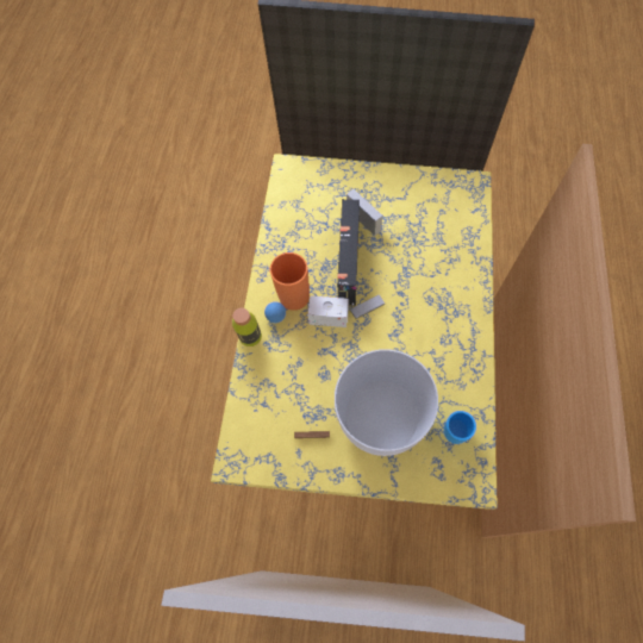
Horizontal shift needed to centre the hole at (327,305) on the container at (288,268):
0.084 meters
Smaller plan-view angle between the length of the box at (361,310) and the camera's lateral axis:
28°
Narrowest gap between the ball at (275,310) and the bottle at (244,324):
0.021 meters
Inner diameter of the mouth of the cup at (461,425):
0.046 meters
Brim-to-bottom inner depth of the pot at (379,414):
0.121 meters
